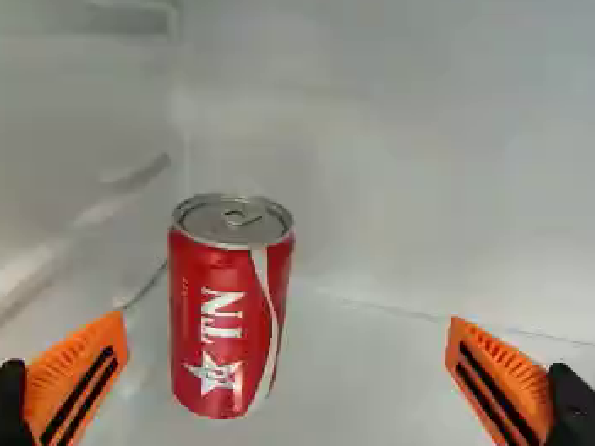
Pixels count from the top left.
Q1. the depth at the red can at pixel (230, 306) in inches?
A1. Roughly 6.7 inches

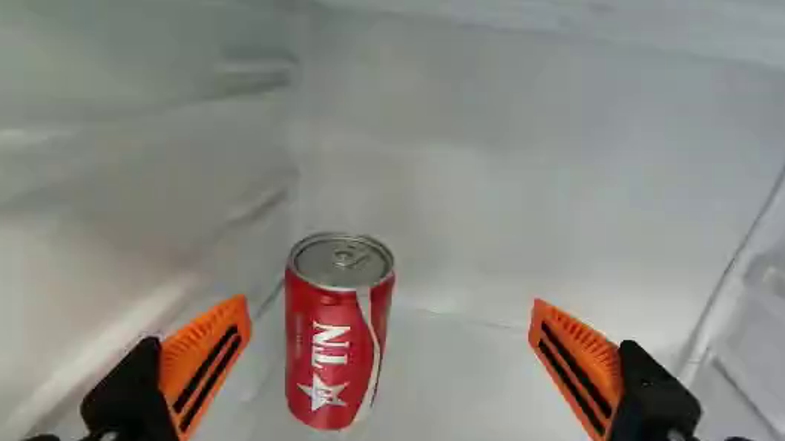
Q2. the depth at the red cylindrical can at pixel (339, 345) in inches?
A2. Roughly 6.9 inches

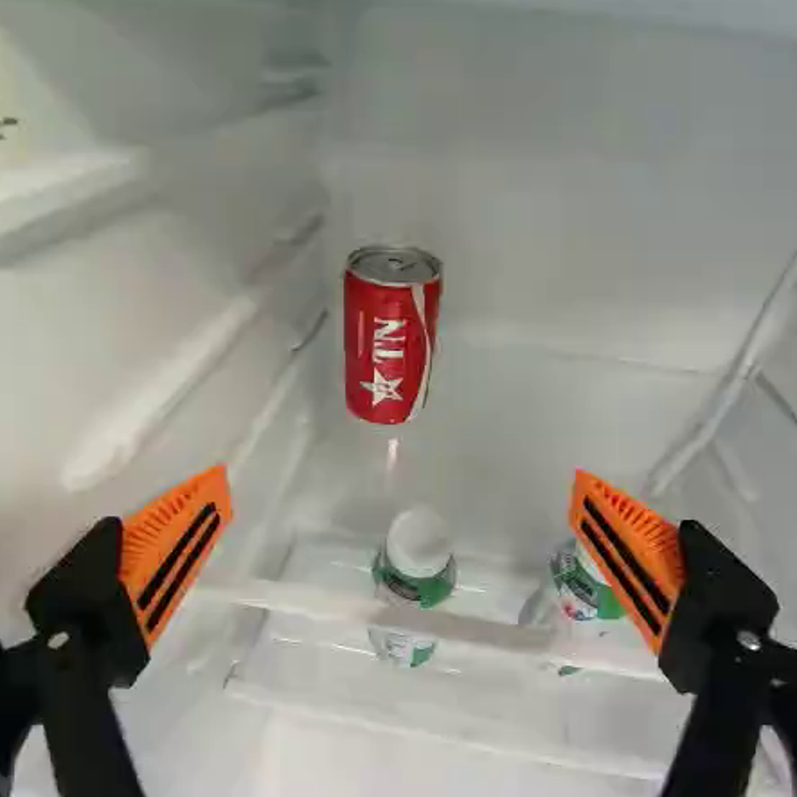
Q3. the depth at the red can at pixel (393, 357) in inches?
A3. Roughly 9.8 inches

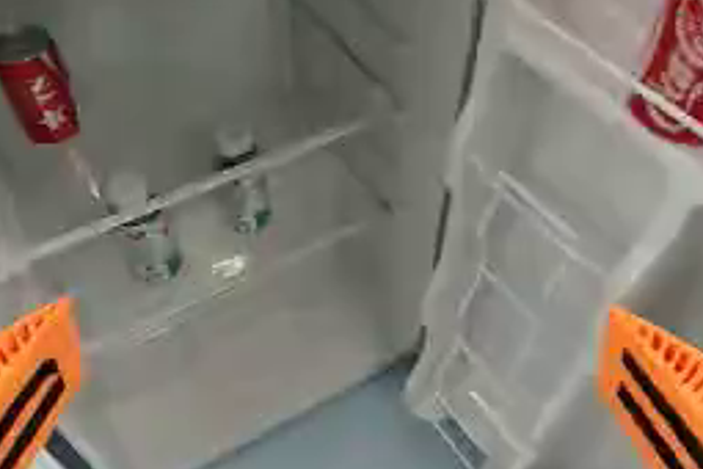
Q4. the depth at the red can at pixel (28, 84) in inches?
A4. Roughly 22.9 inches

